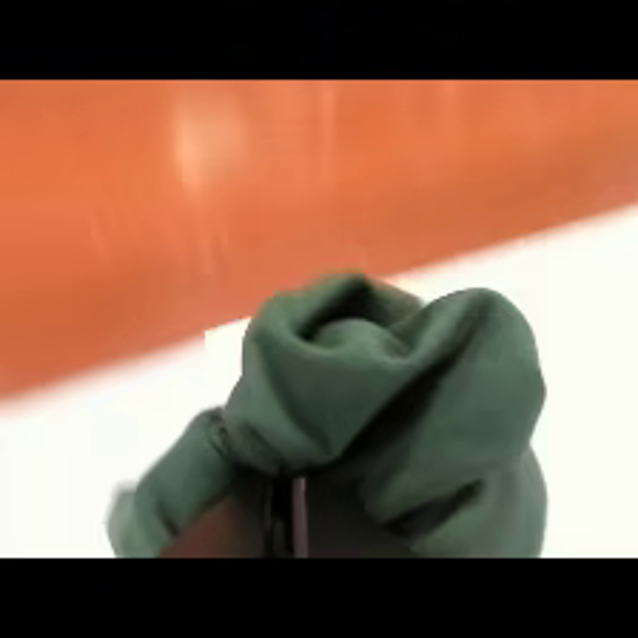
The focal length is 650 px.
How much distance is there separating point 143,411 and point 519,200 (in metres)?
0.361

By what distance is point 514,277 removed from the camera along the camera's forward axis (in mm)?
528

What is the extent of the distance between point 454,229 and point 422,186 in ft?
0.145

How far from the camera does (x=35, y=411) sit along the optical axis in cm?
46.7

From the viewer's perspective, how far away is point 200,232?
511 millimetres

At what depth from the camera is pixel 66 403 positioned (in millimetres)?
470

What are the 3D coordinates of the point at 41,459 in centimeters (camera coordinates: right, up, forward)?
(-16.3, -7.3, 45.3)

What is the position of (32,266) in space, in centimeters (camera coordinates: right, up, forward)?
(-18.2, 6.6, 48.7)

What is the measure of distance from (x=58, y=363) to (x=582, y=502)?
0.377 m

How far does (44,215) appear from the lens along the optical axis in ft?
1.545

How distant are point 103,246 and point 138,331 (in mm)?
73

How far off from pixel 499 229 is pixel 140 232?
0.958 ft

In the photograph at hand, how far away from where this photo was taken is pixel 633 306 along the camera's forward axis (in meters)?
0.515

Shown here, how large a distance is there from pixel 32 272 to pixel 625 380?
446 millimetres

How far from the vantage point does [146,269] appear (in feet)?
1.638

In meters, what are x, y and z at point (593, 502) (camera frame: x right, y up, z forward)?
(0.211, -0.099, 0.437)

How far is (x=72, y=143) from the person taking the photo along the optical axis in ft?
1.508

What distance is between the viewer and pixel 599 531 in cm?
42.9
